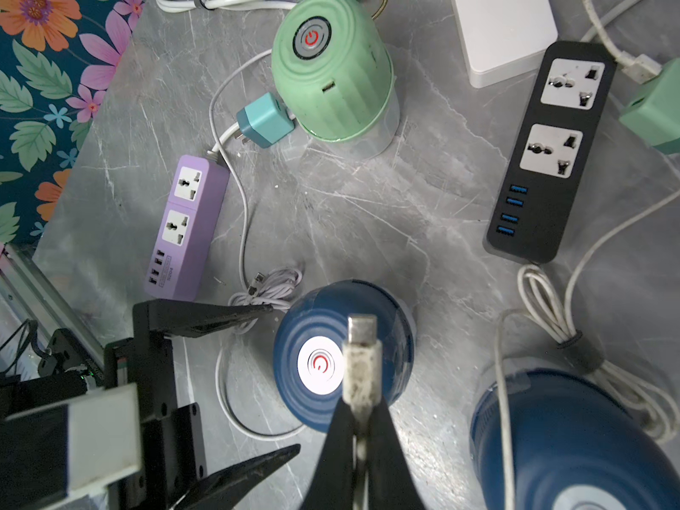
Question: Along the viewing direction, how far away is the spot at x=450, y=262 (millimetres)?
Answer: Around 252 millimetres.

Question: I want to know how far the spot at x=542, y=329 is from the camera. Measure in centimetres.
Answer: Approximately 22.4 centimetres.

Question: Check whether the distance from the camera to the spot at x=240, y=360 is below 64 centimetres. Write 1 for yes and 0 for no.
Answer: 1

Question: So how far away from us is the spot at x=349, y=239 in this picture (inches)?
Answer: The spot at x=349, y=239 sits about 11.4 inches away.

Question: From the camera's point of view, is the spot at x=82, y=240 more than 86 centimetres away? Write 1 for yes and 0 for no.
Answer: 0

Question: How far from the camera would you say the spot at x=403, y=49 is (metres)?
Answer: Approximately 0.286 metres.

